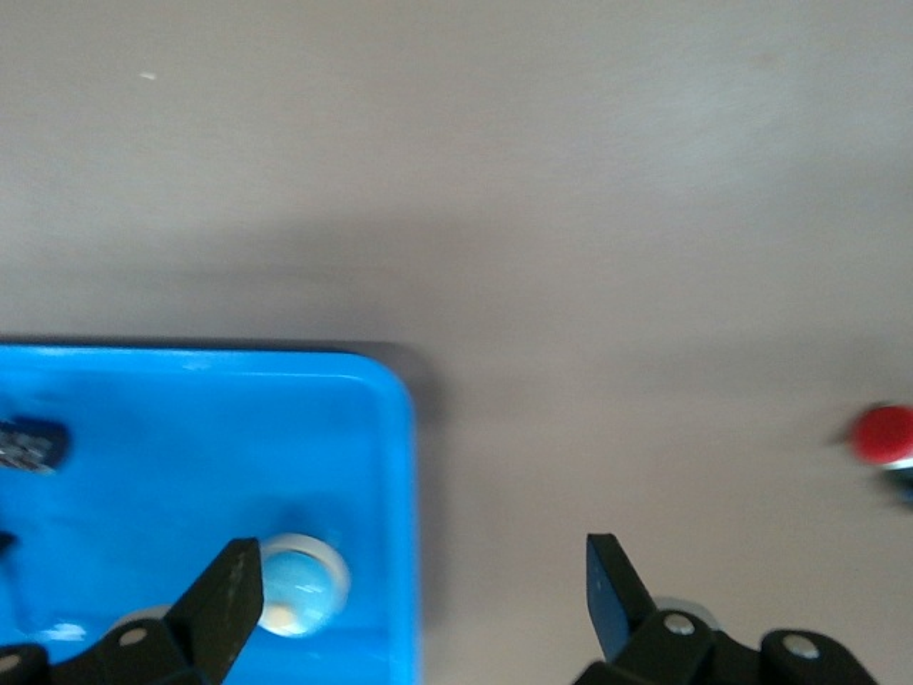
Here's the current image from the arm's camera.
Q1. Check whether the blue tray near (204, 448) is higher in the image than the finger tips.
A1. Yes.

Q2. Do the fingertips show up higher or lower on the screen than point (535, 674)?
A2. The fingertips are higher in the 2D image.

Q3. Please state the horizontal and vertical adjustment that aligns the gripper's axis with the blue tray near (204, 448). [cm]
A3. It's 15.4 cm left and 3.1 cm down.

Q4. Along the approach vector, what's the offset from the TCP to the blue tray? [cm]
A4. 19.4 cm along the approach axis.

